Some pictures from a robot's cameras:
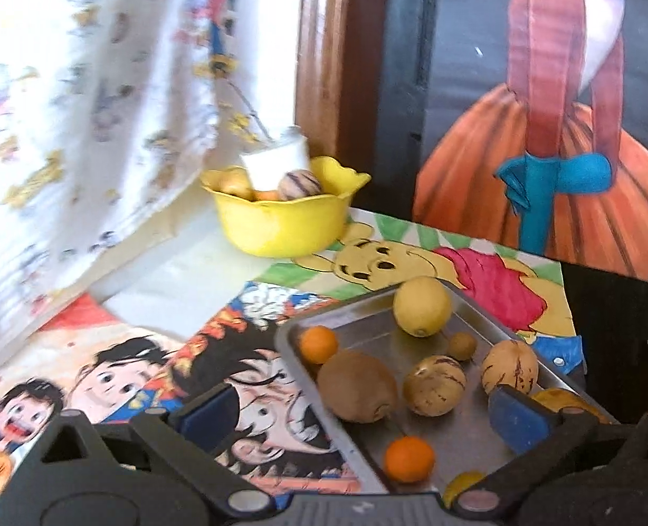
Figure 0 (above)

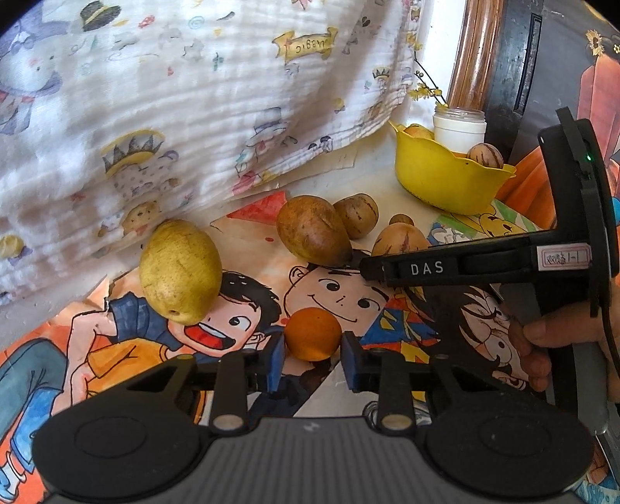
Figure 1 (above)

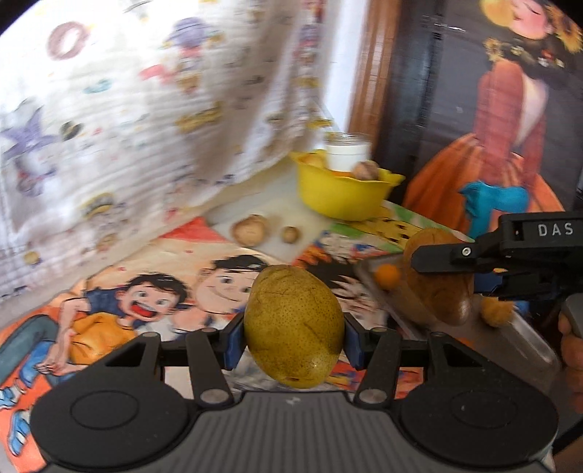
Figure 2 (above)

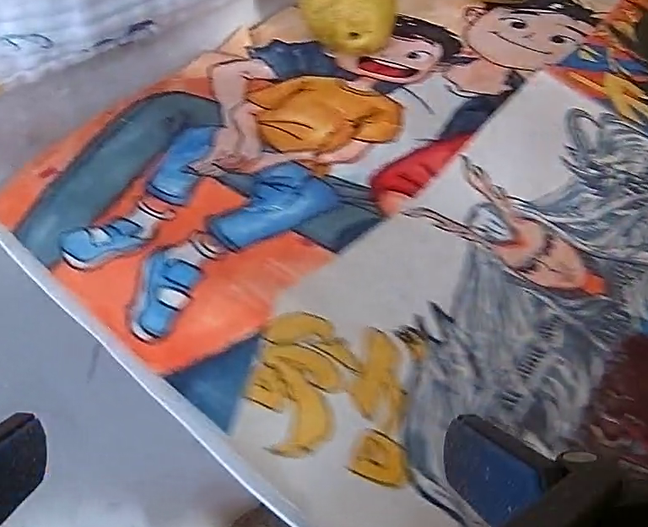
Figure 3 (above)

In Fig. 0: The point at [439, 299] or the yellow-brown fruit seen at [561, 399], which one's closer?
yellow-brown fruit seen at [561, 399]
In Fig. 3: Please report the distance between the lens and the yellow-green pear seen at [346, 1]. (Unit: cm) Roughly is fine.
31
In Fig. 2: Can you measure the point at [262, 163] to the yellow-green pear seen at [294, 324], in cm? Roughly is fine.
36
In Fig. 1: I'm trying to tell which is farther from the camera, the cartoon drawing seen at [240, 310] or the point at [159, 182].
cartoon drawing seen at [240, 310]
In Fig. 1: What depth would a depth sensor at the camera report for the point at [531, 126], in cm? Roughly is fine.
52
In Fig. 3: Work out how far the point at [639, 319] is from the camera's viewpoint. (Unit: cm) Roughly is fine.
22
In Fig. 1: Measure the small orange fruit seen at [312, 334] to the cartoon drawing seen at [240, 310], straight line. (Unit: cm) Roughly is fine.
7
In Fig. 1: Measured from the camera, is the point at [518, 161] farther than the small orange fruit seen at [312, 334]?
yes
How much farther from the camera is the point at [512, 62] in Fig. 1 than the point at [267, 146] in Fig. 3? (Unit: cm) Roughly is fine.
17
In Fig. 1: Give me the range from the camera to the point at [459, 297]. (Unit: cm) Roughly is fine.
24
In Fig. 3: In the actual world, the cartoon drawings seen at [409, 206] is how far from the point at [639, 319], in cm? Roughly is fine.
11
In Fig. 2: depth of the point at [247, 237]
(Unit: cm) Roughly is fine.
36
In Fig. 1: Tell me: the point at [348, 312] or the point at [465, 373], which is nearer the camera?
point at [465, 373]
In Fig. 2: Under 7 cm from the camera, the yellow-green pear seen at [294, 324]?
no
